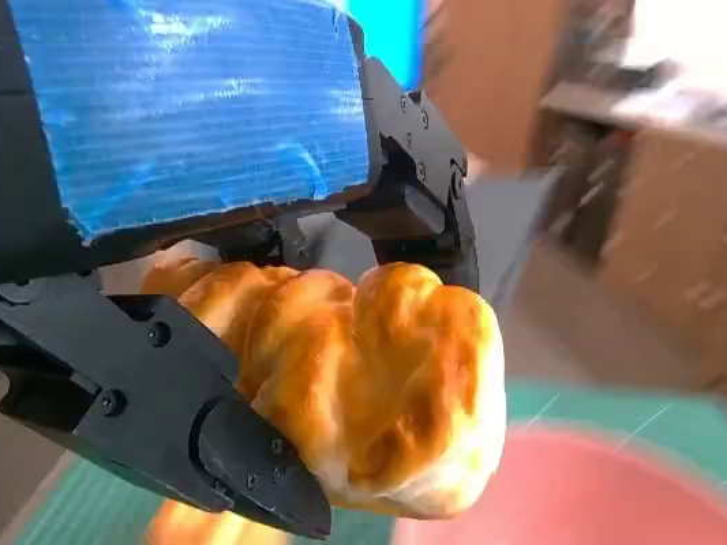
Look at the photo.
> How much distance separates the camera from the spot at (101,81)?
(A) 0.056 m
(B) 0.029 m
A
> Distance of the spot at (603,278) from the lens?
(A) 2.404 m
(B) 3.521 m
A
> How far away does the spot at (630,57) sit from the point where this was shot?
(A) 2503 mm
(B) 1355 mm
A
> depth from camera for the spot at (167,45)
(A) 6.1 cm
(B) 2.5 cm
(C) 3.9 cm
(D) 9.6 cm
A
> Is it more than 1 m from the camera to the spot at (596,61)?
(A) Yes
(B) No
A
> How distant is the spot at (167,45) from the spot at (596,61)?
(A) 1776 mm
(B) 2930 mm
B
